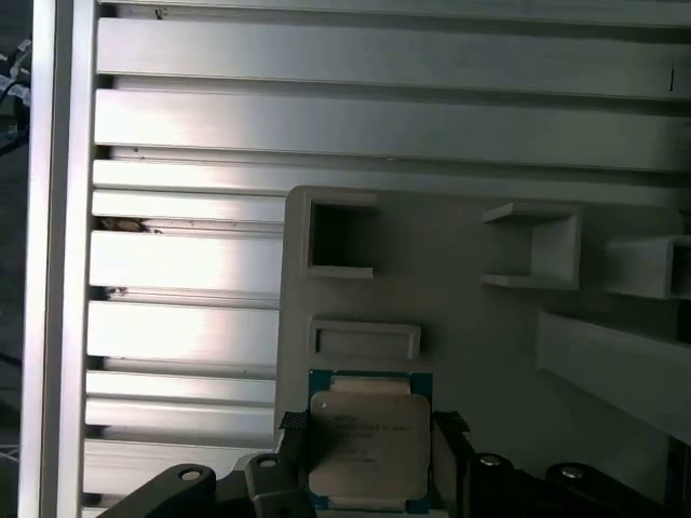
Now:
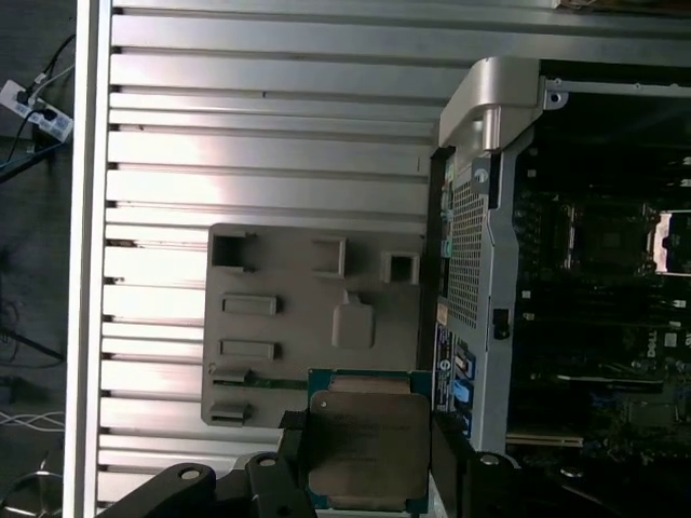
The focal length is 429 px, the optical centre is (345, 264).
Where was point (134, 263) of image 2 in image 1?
[144, 261]
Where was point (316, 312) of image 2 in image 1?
[487, 352]
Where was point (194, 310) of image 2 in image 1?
[256, 348]
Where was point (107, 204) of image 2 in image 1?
[95, 152]
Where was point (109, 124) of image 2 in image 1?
[99, 6]
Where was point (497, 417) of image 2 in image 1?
out of view
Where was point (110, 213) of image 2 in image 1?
[101, 169]
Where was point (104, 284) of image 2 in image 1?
[89, 299]
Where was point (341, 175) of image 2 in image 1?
[528, 100]
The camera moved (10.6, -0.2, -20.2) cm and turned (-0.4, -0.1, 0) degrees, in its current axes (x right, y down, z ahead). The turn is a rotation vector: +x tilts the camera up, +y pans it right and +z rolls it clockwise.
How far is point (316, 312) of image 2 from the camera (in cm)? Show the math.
In image 1: (487, 352)
Lens distortion: small
Corrected for the turn = (487, 352) rotated by (0.4, 0.1, 0) degrees = (488, 349)
Disparity in x = 488 − 316 = 172 px
Pixels from centre = 488 − 345 = 143 px
Depth = (focal length × move right − pixels from centre × move ahead) ÷ disparity = (429 × 10.6 − 143 × (-20.2)) ÷ 172 = (4547.4 − (-2888.6)) ÷ 172 = 7436 ÷ 172 = 43.2 cm
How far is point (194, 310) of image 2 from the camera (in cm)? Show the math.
In image 1: (256, 348)
Lens distortion: small
Corrected for the turn = (256, 348) rotated by (0.4, 0.1, 0) degrees = (257, 345)
Disparity in x = 257 − 194 = 63 px
Pixels from centre = 257 − 345 = -88 px
Depth = (focal length × move right − pixels from centre × move ahead) ÷ disparity = (429 × 10.6 − (-88) × (-20.2)) ÷ 63 = (4547.4 − 1777.6) ÷ 63 = 2769.8 ÷ 63 = 44.0 cm
